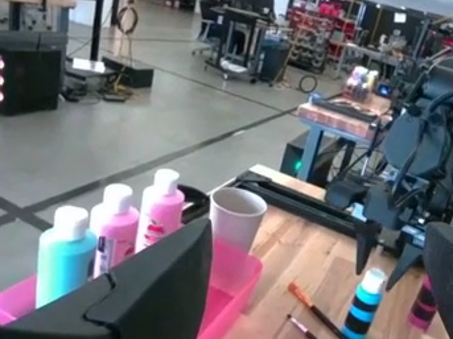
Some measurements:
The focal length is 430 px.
If I nudge the tall pink bottle at (161, 210) horizontally to decrease its separation from the gripper, does it move left or right? Right
If the gripper is at the image centre, which way, left or right, must it move in the image to get away from the tall teal bottle at (68, 242)? Right
Which sideways nudge to the tall pink bottle at (161, 210) is the risky one with the tall teal bottle at (68, 242) nearby, left or right from the camera's view? Left
